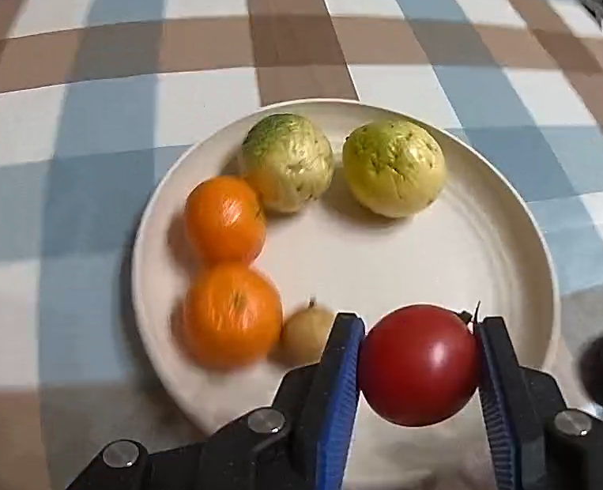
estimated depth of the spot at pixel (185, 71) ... 335 mm.
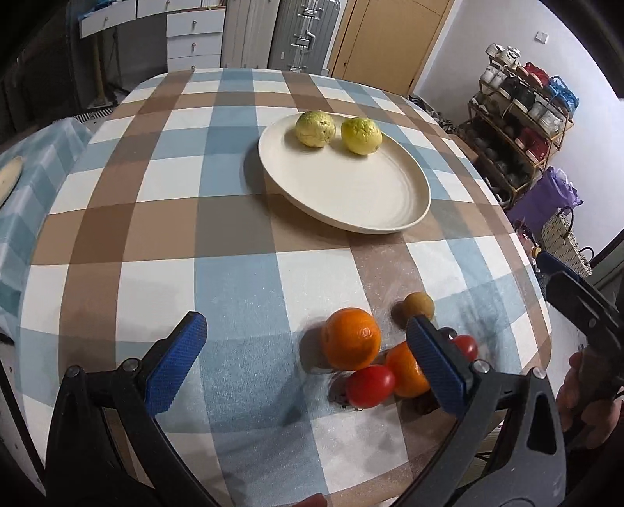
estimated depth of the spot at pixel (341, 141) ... 329 mm.
